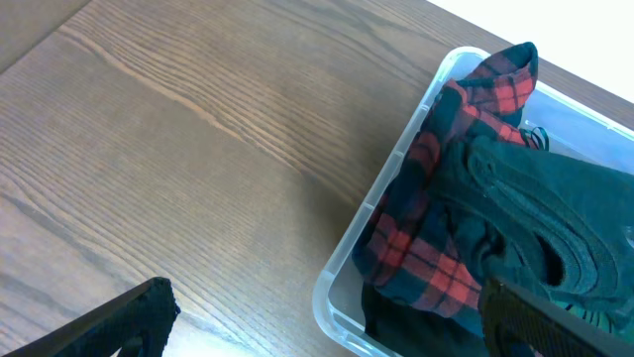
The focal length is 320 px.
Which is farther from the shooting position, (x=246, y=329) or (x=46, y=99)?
(x=46, y=99)

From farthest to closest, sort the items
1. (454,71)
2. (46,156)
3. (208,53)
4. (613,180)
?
(208,53) → (46,156) → (454,71) → (613,180)

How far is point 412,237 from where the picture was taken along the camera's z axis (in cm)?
24.4

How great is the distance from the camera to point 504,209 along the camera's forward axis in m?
0.213

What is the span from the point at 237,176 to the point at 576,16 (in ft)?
1.570

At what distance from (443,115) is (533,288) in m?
0.138

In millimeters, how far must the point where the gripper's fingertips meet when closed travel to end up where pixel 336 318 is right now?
123

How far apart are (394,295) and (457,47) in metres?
0.390

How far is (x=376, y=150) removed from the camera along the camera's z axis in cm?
39.9

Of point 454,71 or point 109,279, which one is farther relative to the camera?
point 109,279

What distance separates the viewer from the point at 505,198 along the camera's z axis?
0.218 metres

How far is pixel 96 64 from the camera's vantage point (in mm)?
403

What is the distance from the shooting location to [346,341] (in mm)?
203

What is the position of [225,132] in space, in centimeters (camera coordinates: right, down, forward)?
(-11.4, -5.7, 38.9)

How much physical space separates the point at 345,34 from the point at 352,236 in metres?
0.342

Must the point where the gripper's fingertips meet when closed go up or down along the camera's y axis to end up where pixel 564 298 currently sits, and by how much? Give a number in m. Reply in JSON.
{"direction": "down", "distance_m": 0.043}

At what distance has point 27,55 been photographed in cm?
39.8

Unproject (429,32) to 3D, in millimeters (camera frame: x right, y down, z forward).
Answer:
(163, -218, 474)

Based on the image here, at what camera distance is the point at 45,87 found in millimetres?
385

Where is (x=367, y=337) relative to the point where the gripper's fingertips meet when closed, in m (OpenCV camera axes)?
(0.031, 0.067, 0.108)

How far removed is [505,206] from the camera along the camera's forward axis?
21.5 cm

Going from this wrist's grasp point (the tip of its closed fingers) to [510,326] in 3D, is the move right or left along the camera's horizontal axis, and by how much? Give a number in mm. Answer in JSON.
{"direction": "right", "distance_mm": 45}

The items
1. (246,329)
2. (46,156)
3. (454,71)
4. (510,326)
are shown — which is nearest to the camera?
(510,326)

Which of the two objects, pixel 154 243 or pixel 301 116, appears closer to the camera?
pixel 154 243

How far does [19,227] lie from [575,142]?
0.561 metres

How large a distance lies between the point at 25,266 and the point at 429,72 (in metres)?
0.522

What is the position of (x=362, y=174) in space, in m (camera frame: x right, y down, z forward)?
(0.051, -0.007, 0.386)
